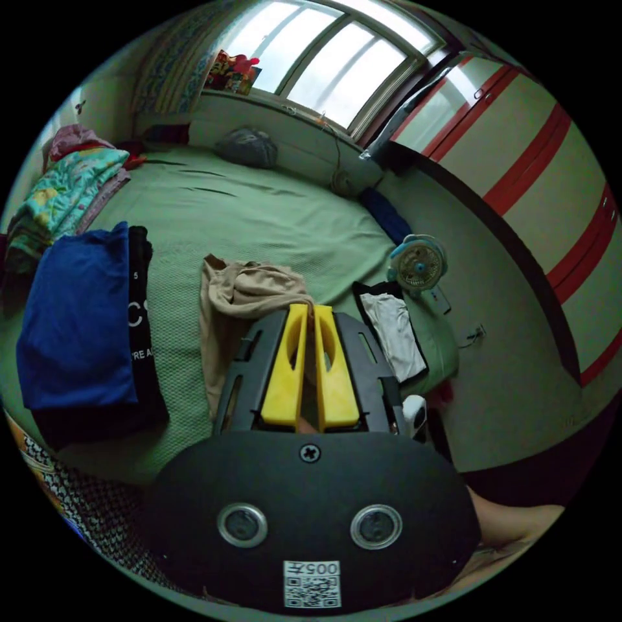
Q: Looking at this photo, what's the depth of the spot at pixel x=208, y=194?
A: 640 mm
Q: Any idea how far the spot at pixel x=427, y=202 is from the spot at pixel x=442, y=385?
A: 1565 mm
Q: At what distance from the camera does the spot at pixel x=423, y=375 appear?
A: 690 mm
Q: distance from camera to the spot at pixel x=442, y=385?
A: 1111 mm
